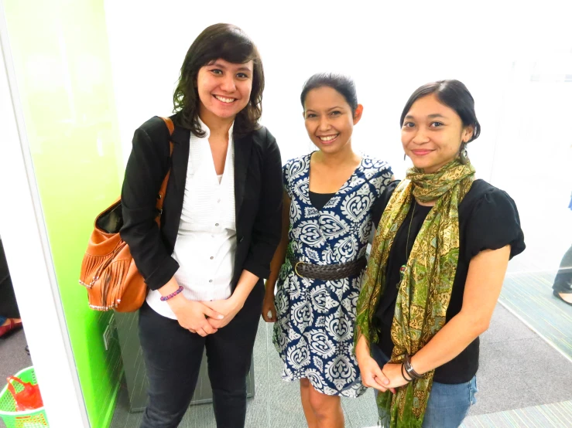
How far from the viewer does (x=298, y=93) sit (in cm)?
196

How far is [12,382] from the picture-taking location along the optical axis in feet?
4.70

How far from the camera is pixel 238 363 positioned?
117cm

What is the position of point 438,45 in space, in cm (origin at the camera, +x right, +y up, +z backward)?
(88, 97, -212)

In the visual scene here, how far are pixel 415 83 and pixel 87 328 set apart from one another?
6.74ft

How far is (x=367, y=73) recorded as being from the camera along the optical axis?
2068 millimetres

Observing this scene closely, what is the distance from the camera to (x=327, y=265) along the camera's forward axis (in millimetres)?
1134

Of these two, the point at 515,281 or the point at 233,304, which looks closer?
the point at 233,304

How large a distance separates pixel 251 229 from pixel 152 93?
3.20 ft

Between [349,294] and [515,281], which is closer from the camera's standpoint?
[349,294]

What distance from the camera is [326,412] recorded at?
1.28 metres

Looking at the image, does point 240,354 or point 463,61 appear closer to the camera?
point 240,354

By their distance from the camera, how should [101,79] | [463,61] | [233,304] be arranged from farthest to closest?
[463,61]
[101,79]
[233,304]

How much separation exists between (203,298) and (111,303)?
0.24 metres

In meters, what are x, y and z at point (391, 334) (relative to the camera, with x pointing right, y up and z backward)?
(0.29, -0.34, -1.03)

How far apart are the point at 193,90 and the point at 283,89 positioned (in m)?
1.11

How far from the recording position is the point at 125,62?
160 centimetres

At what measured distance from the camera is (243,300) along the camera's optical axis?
3.56 feet

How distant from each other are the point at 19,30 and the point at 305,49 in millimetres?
1294

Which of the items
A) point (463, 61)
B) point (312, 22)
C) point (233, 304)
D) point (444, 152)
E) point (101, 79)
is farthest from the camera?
point (463, 61)

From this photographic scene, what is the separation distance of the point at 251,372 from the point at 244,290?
762 millimetres

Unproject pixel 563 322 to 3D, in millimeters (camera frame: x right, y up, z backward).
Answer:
(1774, -694, -2359)

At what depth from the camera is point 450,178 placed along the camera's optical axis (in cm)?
88
